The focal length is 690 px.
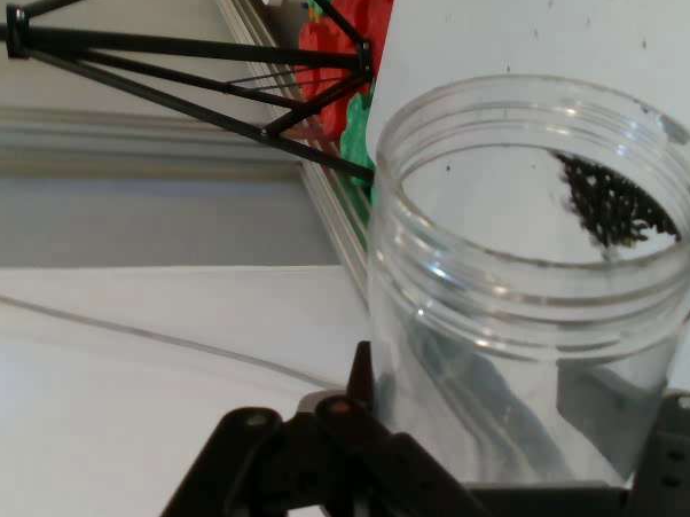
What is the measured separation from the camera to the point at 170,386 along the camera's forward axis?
2.347 ft

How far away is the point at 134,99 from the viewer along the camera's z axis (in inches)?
41.80

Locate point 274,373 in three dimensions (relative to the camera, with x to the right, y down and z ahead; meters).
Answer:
(-0.078, 0.127, 0.765)

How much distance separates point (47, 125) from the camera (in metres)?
0.934

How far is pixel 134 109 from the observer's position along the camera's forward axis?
1033 mm

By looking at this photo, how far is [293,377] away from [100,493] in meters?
0.234

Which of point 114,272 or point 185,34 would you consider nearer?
point 114,272

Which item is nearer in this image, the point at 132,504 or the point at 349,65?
the point at 132,504

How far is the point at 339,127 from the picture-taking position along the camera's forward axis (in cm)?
108.9

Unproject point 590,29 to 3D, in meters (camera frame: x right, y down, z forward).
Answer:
(0.168, -0.157, 0.478)

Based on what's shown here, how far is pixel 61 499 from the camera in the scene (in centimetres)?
59.6

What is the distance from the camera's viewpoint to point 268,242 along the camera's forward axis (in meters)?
0.963

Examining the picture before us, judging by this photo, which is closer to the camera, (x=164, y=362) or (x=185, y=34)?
(x=164, y=362)

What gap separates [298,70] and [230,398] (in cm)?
71.2

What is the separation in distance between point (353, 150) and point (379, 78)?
227 mm

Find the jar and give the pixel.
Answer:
[528,322]

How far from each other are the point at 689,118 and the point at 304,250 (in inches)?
24.64

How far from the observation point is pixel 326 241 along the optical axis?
100.1 cm
